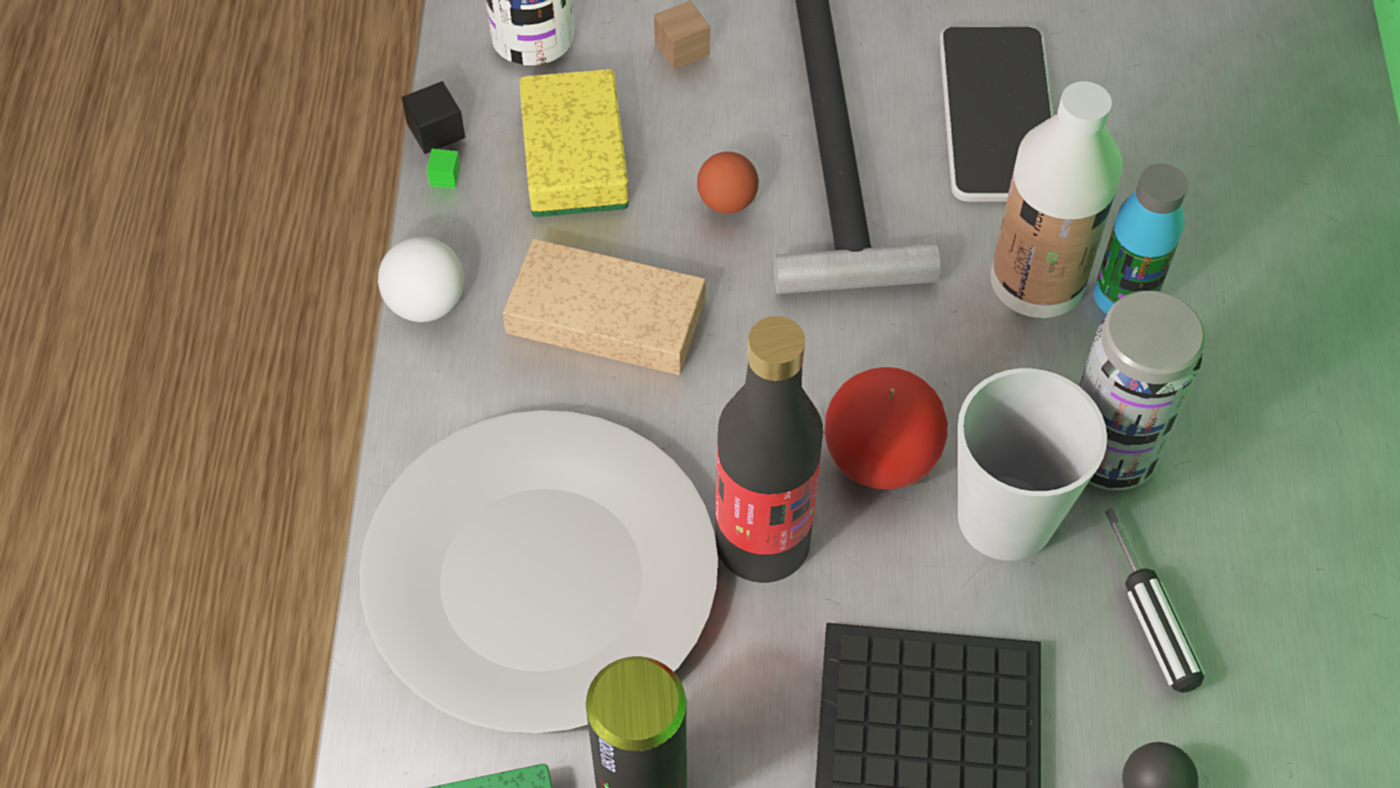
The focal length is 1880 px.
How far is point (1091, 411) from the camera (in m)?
1.111
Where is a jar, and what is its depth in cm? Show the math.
Pixel: (1141, 381)
Endpoints: (1083, 373), (1182, 407)
Span in pixels = √((1182 - 1083)² + (407 - 373)²) = 105 px
Actual span ≈ 6.1 cm
Depth = focal length · actual span / span in pixels = 1880 · 6.1 / 105 = 109.2 cm
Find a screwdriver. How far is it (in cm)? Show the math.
Pixel: (1159, 620)
Endpoints: (1109, 509), (1191, 689)
Span in pixels = √((1191 - 1109)² + (689 - 509)²) = 198 px
Actual span ≈ 12.6 cm
Depth = focal length · actual span / span in pixels = 1880 · 12.6 / 198 = 119.6 cm
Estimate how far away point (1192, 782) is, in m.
1.065
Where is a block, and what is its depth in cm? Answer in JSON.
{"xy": [443, 168], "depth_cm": 131.4}
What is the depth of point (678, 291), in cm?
125.2
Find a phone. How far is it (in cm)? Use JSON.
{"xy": [991, 103], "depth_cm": 136.0}
